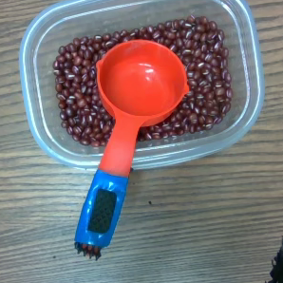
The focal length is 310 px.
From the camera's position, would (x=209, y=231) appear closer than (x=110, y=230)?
No

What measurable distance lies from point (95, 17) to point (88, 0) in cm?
1.5

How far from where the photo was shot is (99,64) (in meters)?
0.218

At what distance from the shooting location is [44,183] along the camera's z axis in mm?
281

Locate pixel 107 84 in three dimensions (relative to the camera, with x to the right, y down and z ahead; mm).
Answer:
(-26, -42, 227)

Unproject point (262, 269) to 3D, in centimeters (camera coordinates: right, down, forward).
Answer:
(10.8, 11.5, 27.9)

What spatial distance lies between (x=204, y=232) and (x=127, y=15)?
194mm

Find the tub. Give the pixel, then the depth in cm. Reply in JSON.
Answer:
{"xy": [244, 88], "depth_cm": 21.1}

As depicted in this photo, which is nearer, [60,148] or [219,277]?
[60,148]

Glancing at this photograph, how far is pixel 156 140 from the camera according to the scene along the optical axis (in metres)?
0.251

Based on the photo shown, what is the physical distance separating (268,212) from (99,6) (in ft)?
0.724

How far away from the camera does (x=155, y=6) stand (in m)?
0.217

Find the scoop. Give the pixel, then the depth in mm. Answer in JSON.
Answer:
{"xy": [140, 80], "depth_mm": 241}

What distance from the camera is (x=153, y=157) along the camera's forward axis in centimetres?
21.0

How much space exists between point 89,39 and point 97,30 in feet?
0.042

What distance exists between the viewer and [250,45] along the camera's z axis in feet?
0.664

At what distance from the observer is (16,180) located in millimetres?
281

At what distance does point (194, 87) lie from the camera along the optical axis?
0.789 ft
